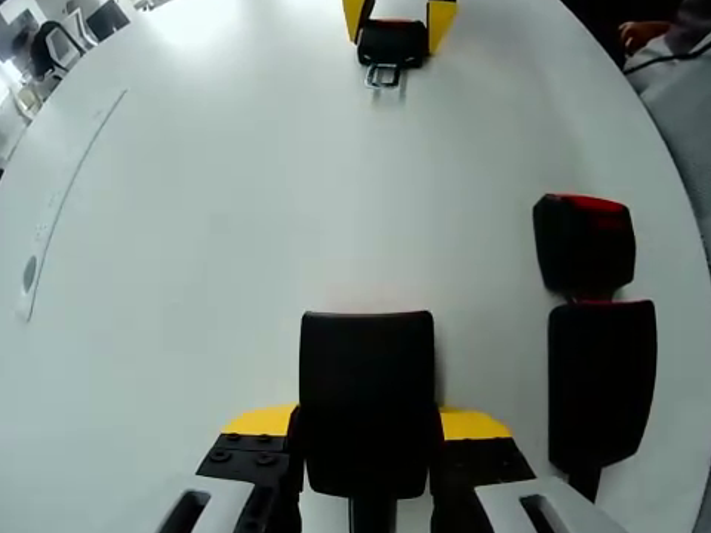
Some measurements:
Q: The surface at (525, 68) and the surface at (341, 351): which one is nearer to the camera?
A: the surface at (341, 351)
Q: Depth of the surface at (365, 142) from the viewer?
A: roughly 6.7 inches
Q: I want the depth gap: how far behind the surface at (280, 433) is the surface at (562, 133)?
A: roughly 2.9 inches
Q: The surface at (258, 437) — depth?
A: roughly 3.1 inches
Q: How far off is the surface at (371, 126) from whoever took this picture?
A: roughly 6.8 inches
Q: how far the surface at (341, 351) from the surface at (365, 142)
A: roughly 4.7 inches
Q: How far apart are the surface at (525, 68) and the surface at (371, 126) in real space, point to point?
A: roughly 5.5 inches
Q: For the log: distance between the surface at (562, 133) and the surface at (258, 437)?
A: roughly 8.8 inches
